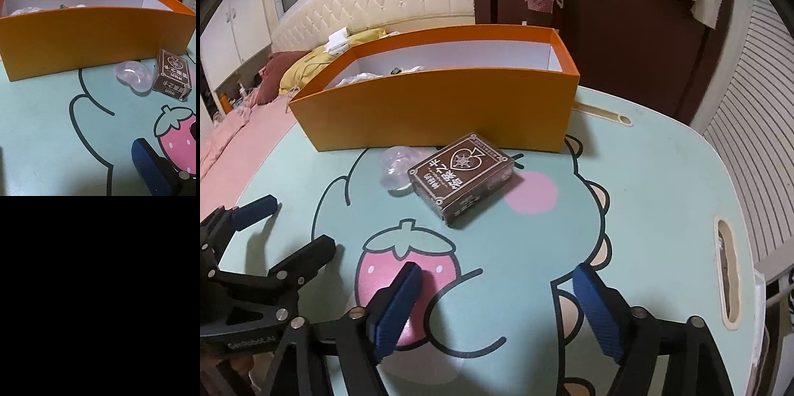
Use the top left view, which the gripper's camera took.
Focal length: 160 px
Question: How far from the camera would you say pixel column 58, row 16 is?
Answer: Around 11.2cm.

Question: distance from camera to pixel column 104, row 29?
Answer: 13.8cm or so.

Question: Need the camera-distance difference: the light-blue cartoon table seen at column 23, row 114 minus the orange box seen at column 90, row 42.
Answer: -2.2cm, approximately.

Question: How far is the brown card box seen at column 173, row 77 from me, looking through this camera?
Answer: About 15.0cm.

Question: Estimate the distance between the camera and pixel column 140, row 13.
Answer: I'd estimate 13.5cm.

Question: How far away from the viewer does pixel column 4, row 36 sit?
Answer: Its depth is about 10.7cm.

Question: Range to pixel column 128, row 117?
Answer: Estimated at 13.9cm.

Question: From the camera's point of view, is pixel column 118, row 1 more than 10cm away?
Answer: Yes.

